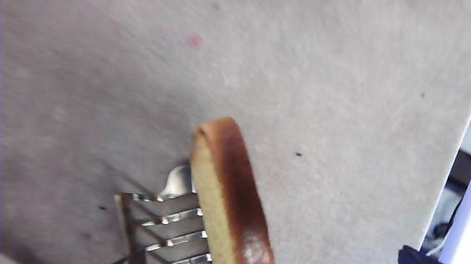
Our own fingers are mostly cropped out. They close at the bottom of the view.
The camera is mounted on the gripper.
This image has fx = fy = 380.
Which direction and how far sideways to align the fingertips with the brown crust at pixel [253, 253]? Left: 9 mm
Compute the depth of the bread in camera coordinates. Approx. 174 mm
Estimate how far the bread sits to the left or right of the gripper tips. Left: 18 mm
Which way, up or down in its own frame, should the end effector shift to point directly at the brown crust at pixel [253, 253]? Down
